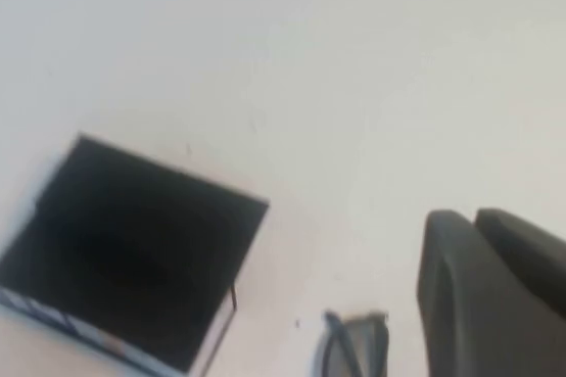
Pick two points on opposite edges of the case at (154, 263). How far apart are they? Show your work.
Real span ≈ 16.6 cm
Edge pixels: (35, 208), (235, 301)
Span in pixels = sqrt((235 - 35)^2 + (301 - 208)^2) = 221 px
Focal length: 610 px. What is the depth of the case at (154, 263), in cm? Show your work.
Distance = focal length * real span / span in pixels = 610 * 16.6 / 221 = 45.8 cm
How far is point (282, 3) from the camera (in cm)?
64.9
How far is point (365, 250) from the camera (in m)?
0.47
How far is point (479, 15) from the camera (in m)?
0.62
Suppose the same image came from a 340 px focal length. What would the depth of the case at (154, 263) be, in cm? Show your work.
Distance = focal length * real span / span in pixels = 340 * 16.6 / 221 = 25.5 cm
